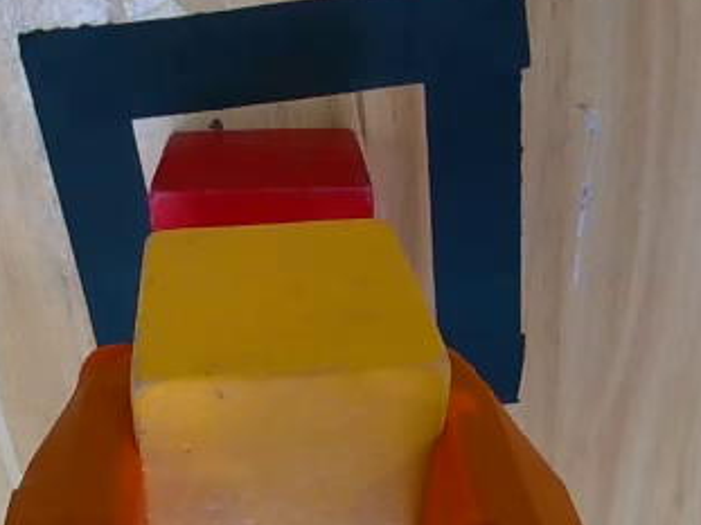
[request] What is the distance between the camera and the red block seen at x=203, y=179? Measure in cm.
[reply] Roughly 16 cm
